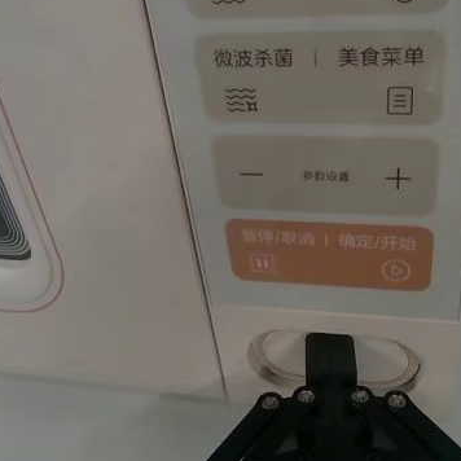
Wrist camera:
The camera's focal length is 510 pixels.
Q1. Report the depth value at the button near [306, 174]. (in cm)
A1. 13.6 centimeters

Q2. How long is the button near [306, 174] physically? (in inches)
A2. 2.3 inches

